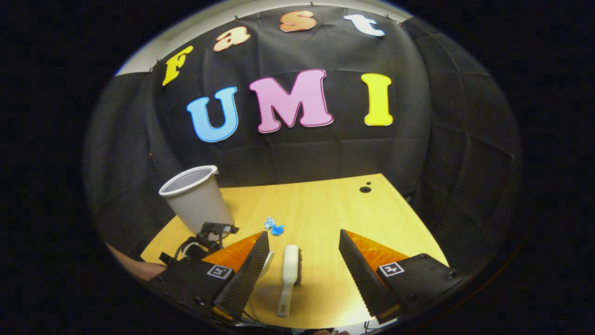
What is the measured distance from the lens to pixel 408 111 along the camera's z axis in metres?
0.526

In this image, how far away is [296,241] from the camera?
0.397m

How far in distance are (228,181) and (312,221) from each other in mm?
528

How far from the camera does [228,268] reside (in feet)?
0.214

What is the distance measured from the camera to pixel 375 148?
2.074 ft

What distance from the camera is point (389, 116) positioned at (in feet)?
1.810

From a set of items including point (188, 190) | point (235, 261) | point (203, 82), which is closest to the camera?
point (235, 261)

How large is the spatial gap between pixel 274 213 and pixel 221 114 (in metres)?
0.546

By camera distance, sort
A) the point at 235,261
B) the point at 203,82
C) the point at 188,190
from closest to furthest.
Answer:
the point at 235,261
the point at 188,190
the point at 203,82

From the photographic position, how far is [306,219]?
1.573ft

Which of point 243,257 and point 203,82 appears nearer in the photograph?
point 243,257

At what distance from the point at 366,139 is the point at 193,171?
738 mm

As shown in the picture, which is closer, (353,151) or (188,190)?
(188,190)

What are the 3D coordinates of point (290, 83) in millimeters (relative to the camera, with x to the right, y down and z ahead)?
(-33, -409, 506)

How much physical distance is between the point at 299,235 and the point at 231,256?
0.367 meters

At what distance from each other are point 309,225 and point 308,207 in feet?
0.336

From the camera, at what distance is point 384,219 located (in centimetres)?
40.4

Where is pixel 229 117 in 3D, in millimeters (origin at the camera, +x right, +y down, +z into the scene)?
(-313, -278, 577)

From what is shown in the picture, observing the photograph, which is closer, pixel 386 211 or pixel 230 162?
pixel 386 211

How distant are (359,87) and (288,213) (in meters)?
0.655

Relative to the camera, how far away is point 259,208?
57.5 centimetres

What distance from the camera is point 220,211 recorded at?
0.423 meters

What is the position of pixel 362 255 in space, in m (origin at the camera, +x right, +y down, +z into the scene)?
(0.046, 0.068, 0.084)
